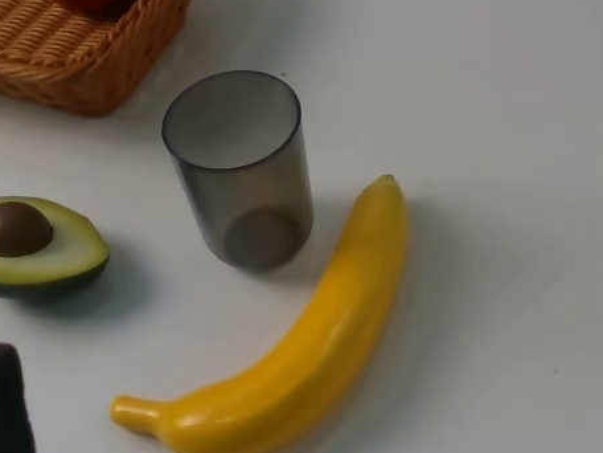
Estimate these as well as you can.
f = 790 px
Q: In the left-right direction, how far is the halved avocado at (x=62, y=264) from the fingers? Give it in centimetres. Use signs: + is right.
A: -12.8
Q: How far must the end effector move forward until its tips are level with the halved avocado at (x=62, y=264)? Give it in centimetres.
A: 25.5
